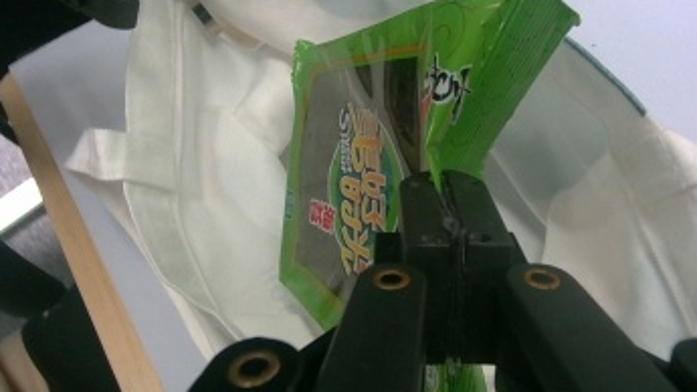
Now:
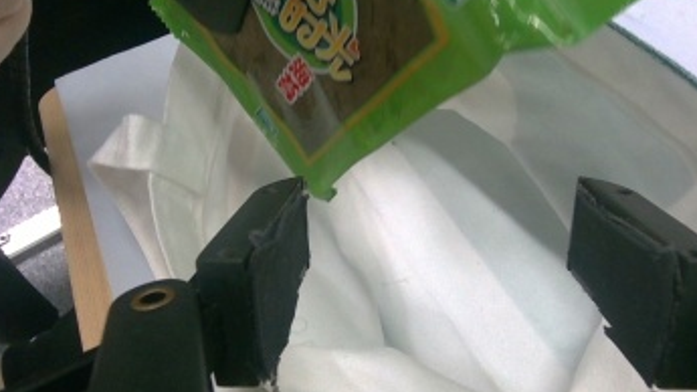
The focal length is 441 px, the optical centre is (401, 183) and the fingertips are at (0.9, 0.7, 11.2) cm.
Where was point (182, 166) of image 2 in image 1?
[152, 170]
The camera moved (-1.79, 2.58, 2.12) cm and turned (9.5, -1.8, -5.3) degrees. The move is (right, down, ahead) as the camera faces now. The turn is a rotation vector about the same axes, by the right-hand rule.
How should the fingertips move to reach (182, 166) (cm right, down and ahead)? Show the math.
In image 1: (152, 170)
Lens distortion: small
Without the rotation = (152, 170) rotated by (-9.5, 1.8, 5.3) degrees = (168, 221)
Disparity in y = 221 − 166 = 55 px
Pixels from centre = 221 − 183 = 38 px
Depth = (focal length × move down − pixels from centre × move ahead) / disparity = (441 × 2.58 − 38 × 2.12) / 55 = (1137.78 − 80.56) / 55 = 1057.22 / 55 = 19.2 cm
Right of the camera = (x − centre x) × depth / focal length = (182 − 401) × 19.2 / 441 = -9.5 cm
Down from the camera = (y − centre y) × depth / focal length = (166 − 183) × 19.2 / 441 = -0.7 cm
From the fingertips = (right, down, depth) − fingertips = (-9.5, -0.7, 19.2) − (0.9, 0.7, 11.2) = (-10.4, -1.4, 8.0) cm
Would the fingertips close on that exact spot? no
